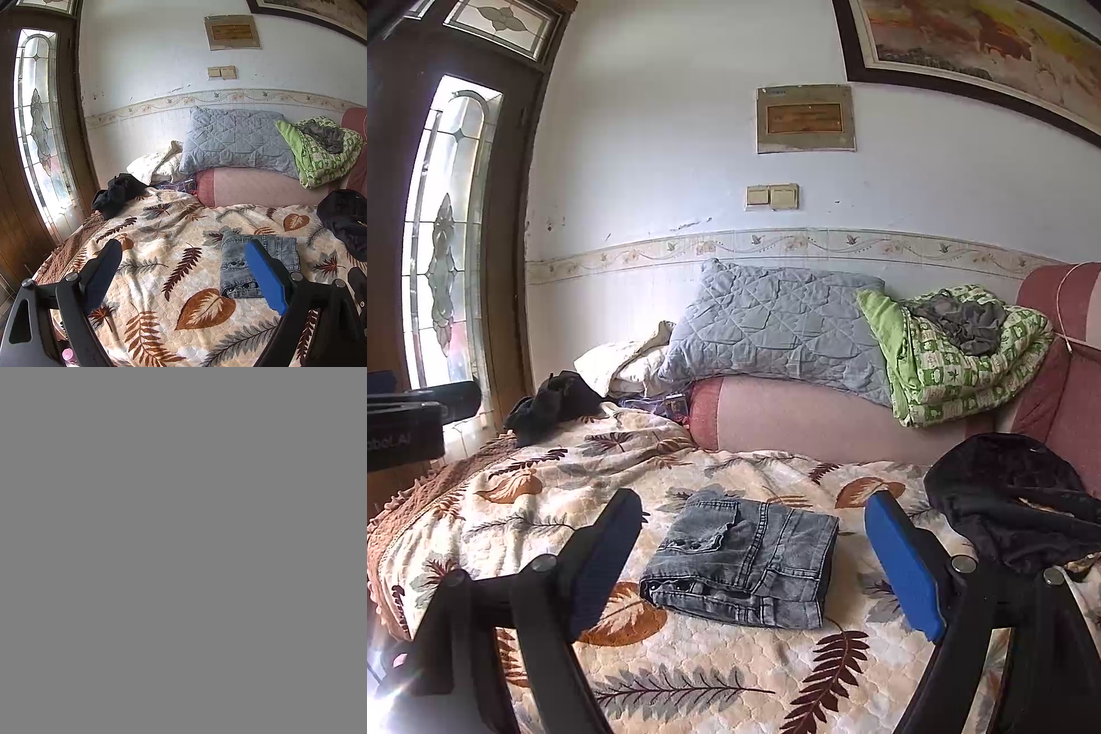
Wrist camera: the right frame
1. Checking: how far is the leaf-patterned bedspread at <530, 508> from the point at <770, 685> in centimeters?
50.6
2. Next: the green blanket at <959, 361> or the grey pillow at <778, 327>, which is closer to the camera?
green blanket
3. What is the true 3D distance from the green blanket at <959, 361> to the grey pillow at <778, 327> in centimeters?
43.2
4. Is the distance from the camera to the black garment at <1021, 503> smaller than the distance from the camera to the point at <770, 685>?
No
5. Can you tell how far the leaf-patterned bedspread at <530, 508> is from the camera in centimeters?
52.2
